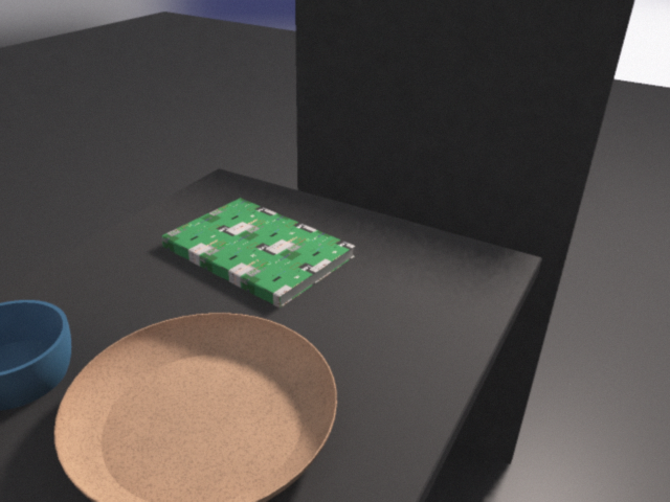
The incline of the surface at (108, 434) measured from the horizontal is 0 degrees.
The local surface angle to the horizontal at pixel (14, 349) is 0 degrees.
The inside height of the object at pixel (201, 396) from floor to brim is 34 mm.
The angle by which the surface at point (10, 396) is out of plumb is 12 degrees.
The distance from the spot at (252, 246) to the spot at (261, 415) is 318 mm.
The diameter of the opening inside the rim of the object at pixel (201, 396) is 272 mm.
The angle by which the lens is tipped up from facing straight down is 58 degrees.
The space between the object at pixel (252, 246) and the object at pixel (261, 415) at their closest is 73 mm.
